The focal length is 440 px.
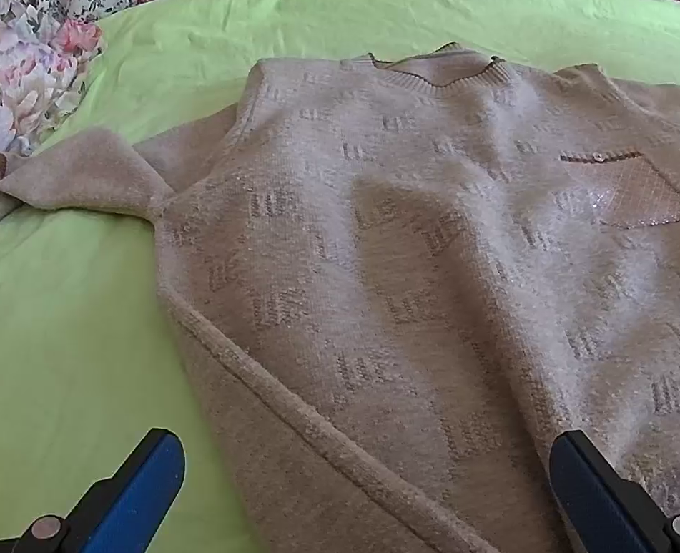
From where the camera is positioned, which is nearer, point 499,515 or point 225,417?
point 499,515

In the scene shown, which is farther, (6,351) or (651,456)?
(6,351)

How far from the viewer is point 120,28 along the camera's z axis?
20.54 inches

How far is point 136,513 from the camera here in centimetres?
7.8

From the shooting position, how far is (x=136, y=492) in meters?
0.080

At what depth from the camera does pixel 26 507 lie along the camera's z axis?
169mm

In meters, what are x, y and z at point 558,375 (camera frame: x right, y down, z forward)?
(0.091, 0.041, 0.166)

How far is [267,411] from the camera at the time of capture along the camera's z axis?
0.544ft

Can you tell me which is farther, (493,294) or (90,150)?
(90,150)

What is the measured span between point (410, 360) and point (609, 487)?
121mm

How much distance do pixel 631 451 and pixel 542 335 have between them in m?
0.069

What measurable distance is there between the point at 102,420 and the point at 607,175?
15.01 inches

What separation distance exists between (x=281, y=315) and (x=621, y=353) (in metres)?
0.169

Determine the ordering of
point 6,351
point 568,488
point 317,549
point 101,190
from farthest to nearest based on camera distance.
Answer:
point 101,190 → point 6,351 → point 317,549 → point 568,488

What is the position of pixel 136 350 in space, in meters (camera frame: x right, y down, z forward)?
(-0.120, 0.042, 0.237)

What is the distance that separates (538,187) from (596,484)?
0.808ft

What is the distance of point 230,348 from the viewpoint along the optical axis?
187 millimetres

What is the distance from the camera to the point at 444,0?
52.8 cm

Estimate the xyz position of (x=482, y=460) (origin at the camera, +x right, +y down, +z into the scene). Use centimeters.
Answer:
(5.5, 7.1, 15.5)

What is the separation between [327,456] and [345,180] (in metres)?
0.199

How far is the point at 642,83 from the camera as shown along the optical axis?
389mm

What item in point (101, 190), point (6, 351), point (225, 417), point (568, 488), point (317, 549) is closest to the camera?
point (568, 488)

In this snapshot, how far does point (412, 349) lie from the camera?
195 millimetres
